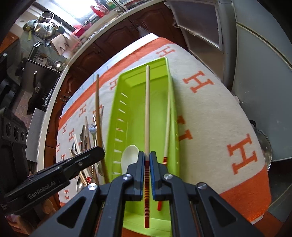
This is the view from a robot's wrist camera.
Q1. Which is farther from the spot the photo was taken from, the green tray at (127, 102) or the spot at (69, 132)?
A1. The spot at (69, 132).

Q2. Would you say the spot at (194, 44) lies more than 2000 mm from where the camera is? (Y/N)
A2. N.

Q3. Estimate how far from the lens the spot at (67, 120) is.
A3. 441 mm.

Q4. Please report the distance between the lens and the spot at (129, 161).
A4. 193 mm.

